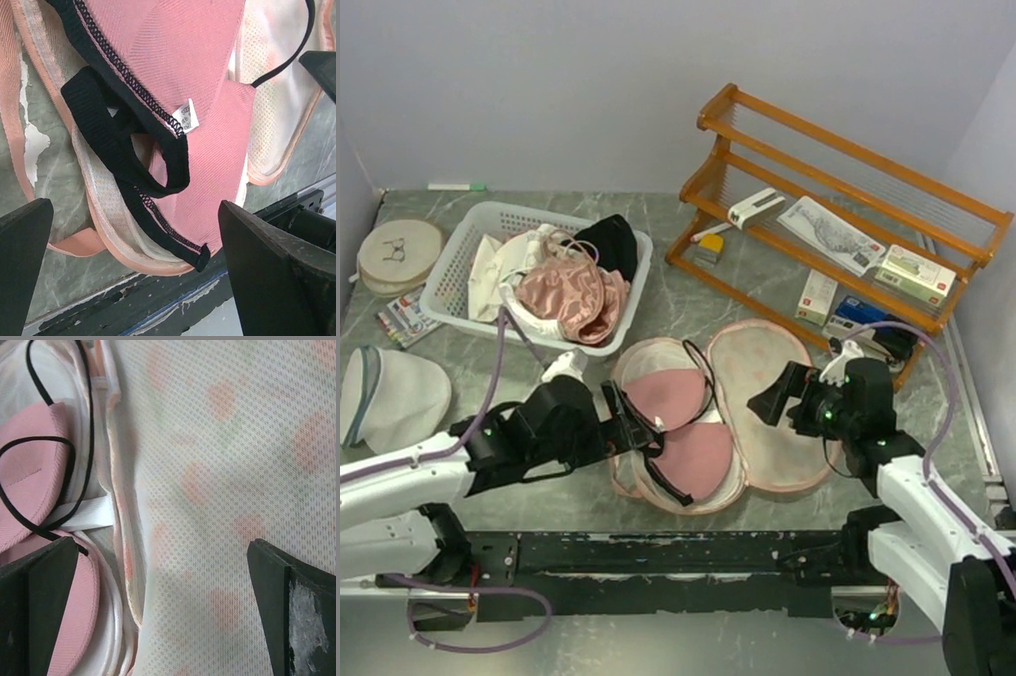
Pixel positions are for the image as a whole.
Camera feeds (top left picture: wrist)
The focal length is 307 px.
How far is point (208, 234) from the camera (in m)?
0.246
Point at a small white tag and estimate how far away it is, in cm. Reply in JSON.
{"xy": [188, 117], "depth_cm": 17.2}
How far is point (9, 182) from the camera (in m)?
0.181
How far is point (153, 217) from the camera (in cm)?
20.2
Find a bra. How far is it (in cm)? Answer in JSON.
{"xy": [201, 54], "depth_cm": 19.2}
